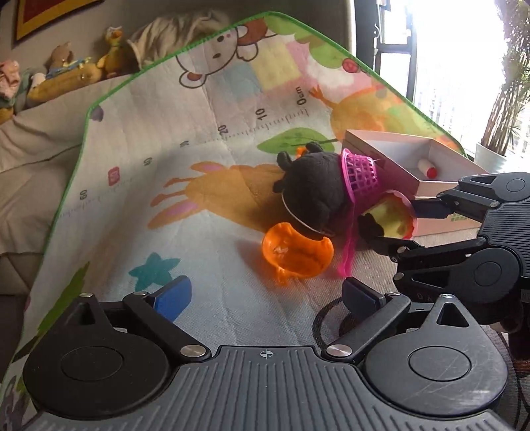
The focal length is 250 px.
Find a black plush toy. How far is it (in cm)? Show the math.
Location: (311, 187)
Edge pixels: (278, 153), (342, 207)
Apparent span = sqrt((342 - 278)**2 + (207 - 153)**2) = 84 px
Real span ~ 8.6 cm
Depth = focal length * real span / apparent span = 250 * 8.6 / 84 = 25.6 cm
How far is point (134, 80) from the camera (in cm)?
51.9
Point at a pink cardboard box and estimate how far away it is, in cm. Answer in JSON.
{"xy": [396, 153], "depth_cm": 39.2}
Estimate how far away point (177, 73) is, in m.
0.526
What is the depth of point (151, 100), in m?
0.542
